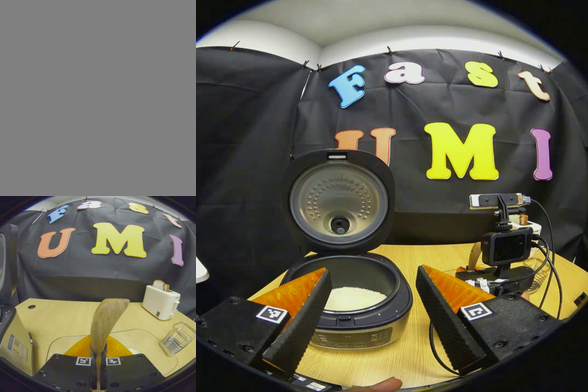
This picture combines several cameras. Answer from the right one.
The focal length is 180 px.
Prompt: Under 40 centimetres from the camera, the rice cooker near (354, 304)?
Response: yes

Prompt: Q: distance between pixel (340, 219) and the rice cooker near (354, 304) (centimeters)? Leave out the unit.
Response: 19.3

Prompt: Who's closer to the camera, pixel (380, 188) or pixel (427, 185)?
Response: pixel (380, 188)

Prompt: How far is pixel (344, 175) located from pixel (271, 274) (centimeters)? Leave out the unit.
Response: 86.2

Prompt: quick q: pixel (340, 219) under 60 centimetres from the cam?
Response: yes

